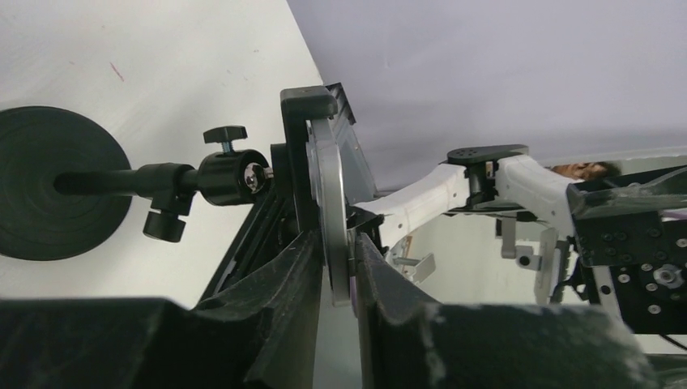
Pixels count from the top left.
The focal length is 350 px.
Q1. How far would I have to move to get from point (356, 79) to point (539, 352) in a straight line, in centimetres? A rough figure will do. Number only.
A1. 67

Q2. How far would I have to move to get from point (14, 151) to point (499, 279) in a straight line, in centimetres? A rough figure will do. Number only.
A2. 269

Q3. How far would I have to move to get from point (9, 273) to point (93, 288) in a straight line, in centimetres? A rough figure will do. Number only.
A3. 6

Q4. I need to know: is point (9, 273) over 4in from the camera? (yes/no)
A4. yes

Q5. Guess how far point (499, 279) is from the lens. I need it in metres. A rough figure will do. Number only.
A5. 2.50

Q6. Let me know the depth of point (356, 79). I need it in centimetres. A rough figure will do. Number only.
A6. 65

